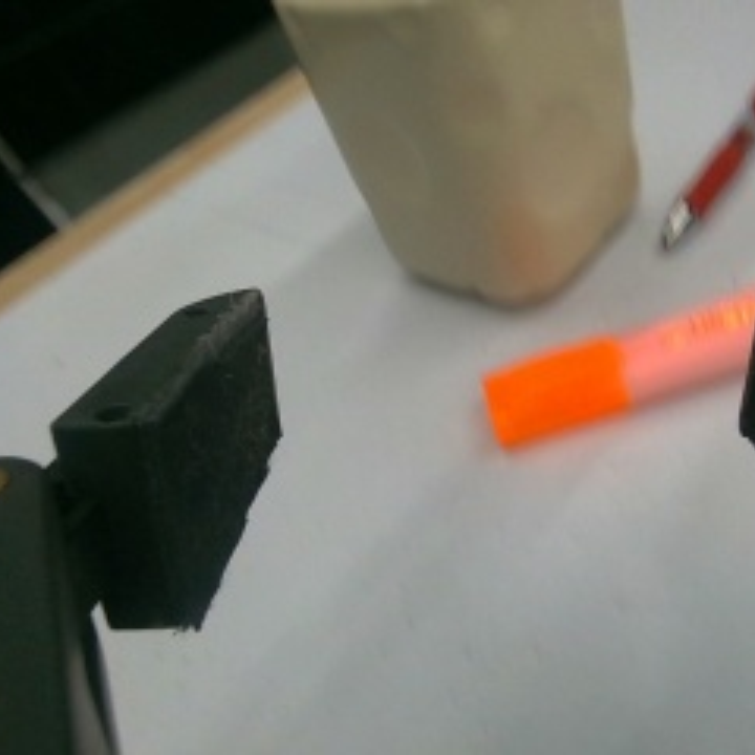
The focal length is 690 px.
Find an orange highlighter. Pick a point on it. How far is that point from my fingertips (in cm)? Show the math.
Where the fingertips would meet: pixel (505, 349), depth: about 10.8 cm
Orange highlighter: pixel (592, 379), depth: about 19.6 cm
Ahead = object depth - fingertip depth = 19.6 - 10.8 = 8.8 cm
Right of the fingertips: about 2.9 cm
Down from the fingertips: about 0.5 cm
Total distance = sqrt(ahead^2 + right^2 + down^2) = sqrt(8.8^2 + 2.9^2 + 0.5^2) = 9.3 cm
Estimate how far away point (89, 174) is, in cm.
151.5
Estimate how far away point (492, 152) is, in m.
0.195
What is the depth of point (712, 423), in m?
0.191
